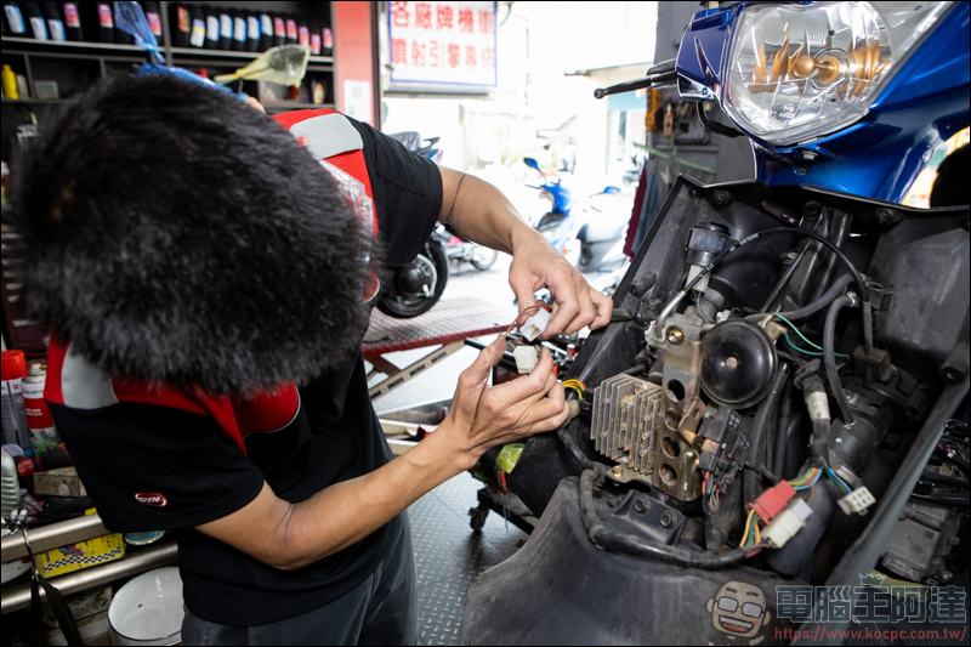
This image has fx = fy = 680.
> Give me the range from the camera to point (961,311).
In this image, the depth of point (961,311) is roughly 57 cm.
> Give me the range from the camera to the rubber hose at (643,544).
In this image, the depth of the rubber hose at (643,544) is roughly 58 cm.
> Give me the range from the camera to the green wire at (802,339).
In this image, the depth of the green wire at (802,339) is roughly 67 cm.
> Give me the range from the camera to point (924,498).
In this image, the depth of point (924,498) is roughly 71 cm.
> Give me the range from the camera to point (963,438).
In this image, the depth of point (963,438) is roughly 76 cm.
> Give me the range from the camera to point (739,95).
In this image, the depth of point (739,95) is roughly 71 cm.
